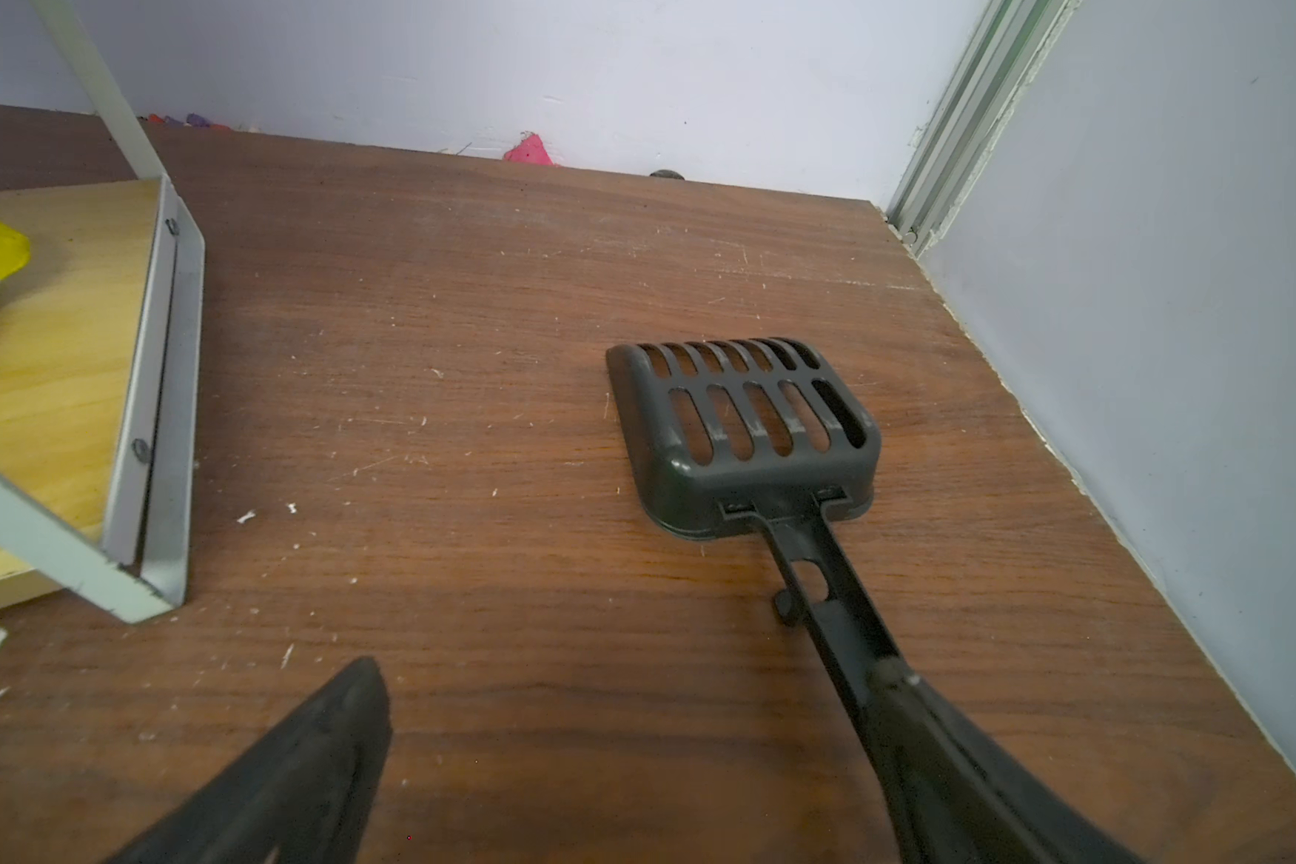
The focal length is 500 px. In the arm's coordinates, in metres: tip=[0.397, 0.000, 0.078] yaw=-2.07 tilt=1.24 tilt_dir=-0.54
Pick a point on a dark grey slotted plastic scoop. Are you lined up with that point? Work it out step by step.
Dark grey slotted plastic scoop: at (746, 420)
Spot straight below the gripper: (598, 766)
Error right in the image ≈ 0.050 m
Error up in the image ≈ 0.100 m
Image right, in the arm's axes = (cos(yaw), sin(yaw)) = (cos(-2.07), sin(-2.07)) = (-0.479, -0.878)
Image up, in the arm's axes = (-sin(yaw), cos(yaw)) = (0.878, -0.479)
Move = error right × image right + error up × image up = 0.050 × (-0.479, -0.878) + 0.100 × (0.878, -0.479) = (0.064, -0.092) m
Goal = tip + move = (0.397, 0.000) + (0.064, -0.092) = (0.461, -0.092) m
Distance to move = √(0.064² + (-0.092)²) = 0.112 m
Lined up (within 0.02 m)? 0.112 ≥ 0.02, so no
